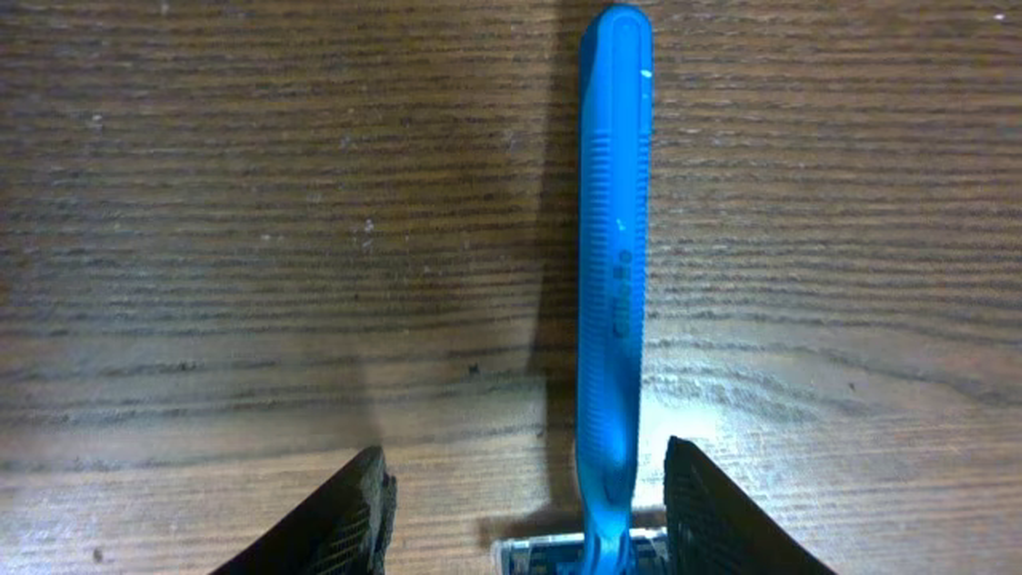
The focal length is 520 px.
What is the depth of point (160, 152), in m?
0.089
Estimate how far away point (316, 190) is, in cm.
9.3
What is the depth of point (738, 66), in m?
0.094
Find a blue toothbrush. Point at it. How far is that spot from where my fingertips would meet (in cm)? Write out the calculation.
Where the fingertips would meet: pixel (505, 476), depth: about 9.5 cm
Blue toothbrush: pixel (615, 125), depth: about 8.3 cm
Ahead = object depth - fingertip depth = 8.3 - 9.5 = -1.2 cm
Right of the fingertips: about 1.8 cm
Down from the fingertips: about -6.1 cm
Distance = sqrt(ahead^2 + right^2 + down^2) = sqrt((-1.2)^2 + 1.8^2 + (-6.1)^2) = 6.5 cm
